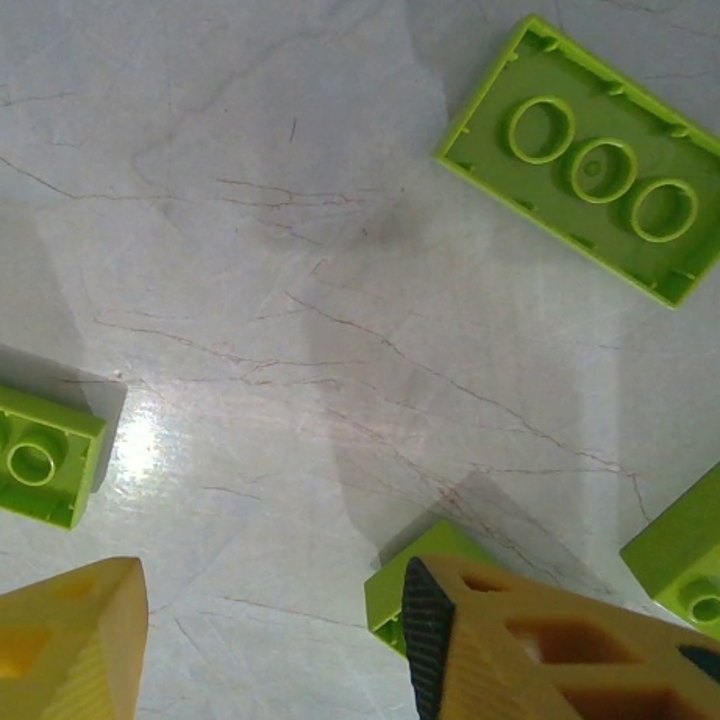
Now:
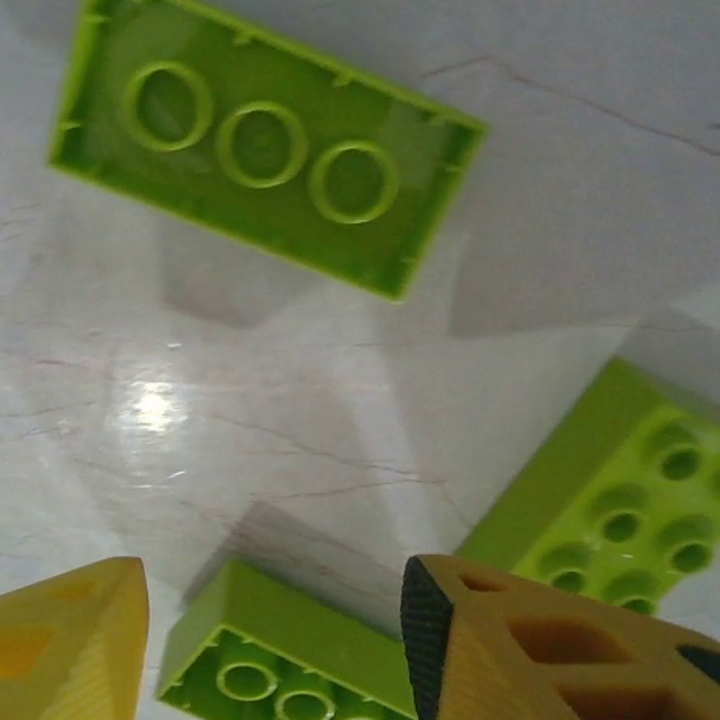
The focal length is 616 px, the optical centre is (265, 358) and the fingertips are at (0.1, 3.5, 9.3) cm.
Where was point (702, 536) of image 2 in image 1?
out of view
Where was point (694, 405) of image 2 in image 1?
out of view
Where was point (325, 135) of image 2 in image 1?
[651, 171]
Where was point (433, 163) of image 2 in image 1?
out of view
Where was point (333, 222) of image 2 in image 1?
[638, 238]
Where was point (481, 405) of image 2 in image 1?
[687, 413]
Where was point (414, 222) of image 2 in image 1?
[696, 248]
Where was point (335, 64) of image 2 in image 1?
[680, 120]
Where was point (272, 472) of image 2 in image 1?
[496, 446]
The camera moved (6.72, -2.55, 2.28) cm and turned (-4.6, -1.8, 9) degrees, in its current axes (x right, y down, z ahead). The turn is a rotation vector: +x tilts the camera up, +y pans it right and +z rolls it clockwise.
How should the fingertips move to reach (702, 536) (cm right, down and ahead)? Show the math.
Match in image 1: out of view, so can't triangulate
Depth ~ 11.5 cm
Right of the camera ~ 8.3 cm
Down from the camera ~ 3.4 cm
Offset = (right, down, depth) - fingertips = (8.3, 3.4, 11.5) - (0.1, 3.5, 9.3) = (8.2, -0.1, 2.2) cm
Would the fingertips close on that exact spot? no
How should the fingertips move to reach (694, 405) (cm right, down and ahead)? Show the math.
Match in image 1: out of view, so can't triangulate
Depth ~ 11.5 cm
Right of the camera = (x - centre x) * depth / focal length = (694 - 265) * 11.5 / 616 = 8.0 cm
Down from the camera = (y - centre y) * depth / focal length = (405 - 358) * 11.5 / 616 = 0.9 cm
Offset = (right, down, depth) - fingertips = (8.0, 0.9, 11.5) - (0.1, 3.5, 9.3) = (7.9, -2.6, 2.2) cm
Would the fingertips close on that exact spot? no
